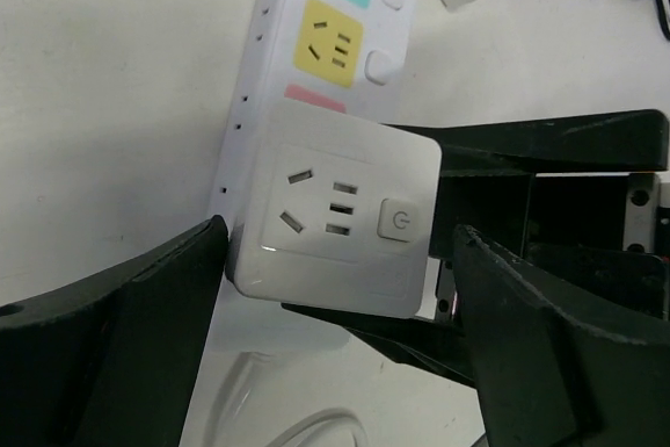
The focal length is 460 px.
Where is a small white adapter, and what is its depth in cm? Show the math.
Pixel: (336, 236)
Opposite edges: (324, 307), (353, 117)
Apparent span = sqrt((353 - 324)^2 + (307 - 117)^2) = 192 px
True span ≈ 6.0 cm
Distance from the camera = focal length * true span / apparent span = 460 * 6.0 / 192 = 14.4 cm
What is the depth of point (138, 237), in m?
0.19
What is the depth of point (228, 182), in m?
0.20
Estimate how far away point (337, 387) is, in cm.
26.4
